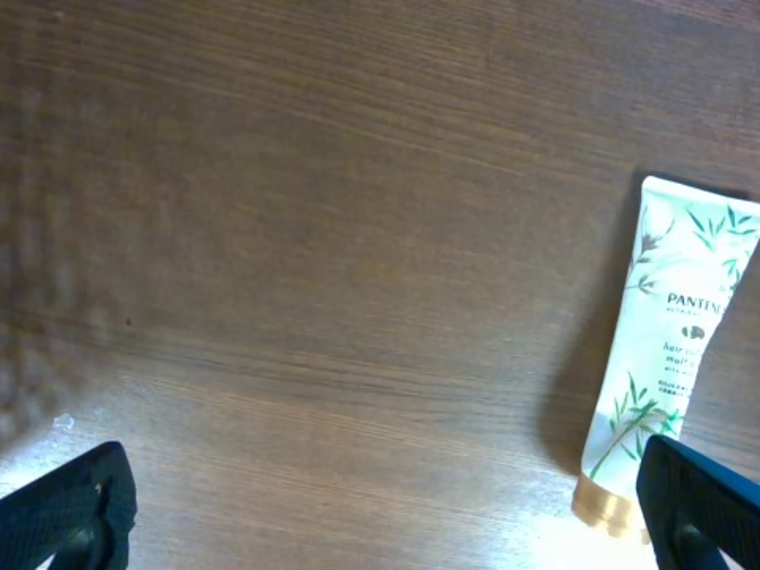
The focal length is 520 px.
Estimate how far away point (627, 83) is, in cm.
30.0
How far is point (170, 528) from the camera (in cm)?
35.9
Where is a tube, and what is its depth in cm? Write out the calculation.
Location: (699, 227)
Edges: (619, 535), (708, 192)
Size in pixels = √((708 − 619)² + (535 − 192)²) = 354 px
Actual size ≈ 21.1 cm
Depth = focal length × actual size / size in pixels = 520 × 21.1 / 354 = 31.0 cm
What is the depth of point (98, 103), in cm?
30.1
